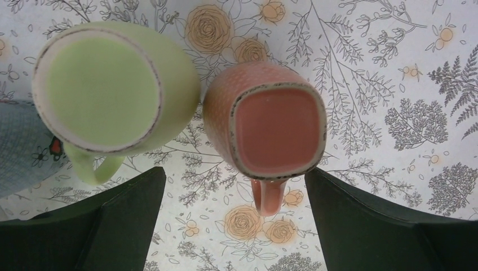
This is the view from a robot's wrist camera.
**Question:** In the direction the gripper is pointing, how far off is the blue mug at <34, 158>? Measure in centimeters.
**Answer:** Looks like 1.6 cm.

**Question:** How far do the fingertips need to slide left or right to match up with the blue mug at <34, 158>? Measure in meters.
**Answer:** Approximately 0.143 m to the left.

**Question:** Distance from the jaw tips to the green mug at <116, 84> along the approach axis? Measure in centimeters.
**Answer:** Around 0.5 cm to go.

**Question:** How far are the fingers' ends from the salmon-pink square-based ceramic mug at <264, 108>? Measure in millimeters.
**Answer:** 49 mm, roughly.

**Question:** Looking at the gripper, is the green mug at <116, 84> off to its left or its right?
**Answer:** Left, as far as I can tell.

